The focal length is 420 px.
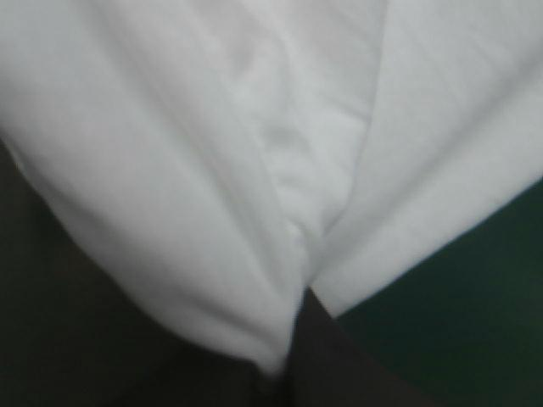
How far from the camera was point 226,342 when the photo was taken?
7.7cm

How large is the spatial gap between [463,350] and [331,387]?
9.9 centimetres

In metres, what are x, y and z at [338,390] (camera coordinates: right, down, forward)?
(0.010, 0.030, 0.062)

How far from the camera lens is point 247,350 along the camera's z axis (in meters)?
0.074

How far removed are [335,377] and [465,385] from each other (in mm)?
105

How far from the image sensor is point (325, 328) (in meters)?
0.082

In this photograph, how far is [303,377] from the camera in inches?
2.59

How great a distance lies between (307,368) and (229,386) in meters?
0.013

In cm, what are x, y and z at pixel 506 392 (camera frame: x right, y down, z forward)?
(8.2, 7.3, 14.7)

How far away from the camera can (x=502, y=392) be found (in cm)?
14.7

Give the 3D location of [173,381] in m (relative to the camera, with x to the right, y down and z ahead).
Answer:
(-0.014, 0.030, 0.065)

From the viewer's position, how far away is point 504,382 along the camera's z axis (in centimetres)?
14.6

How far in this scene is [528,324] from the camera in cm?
14.1

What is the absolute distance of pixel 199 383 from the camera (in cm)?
6.4

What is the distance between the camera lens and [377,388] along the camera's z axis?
62 mm
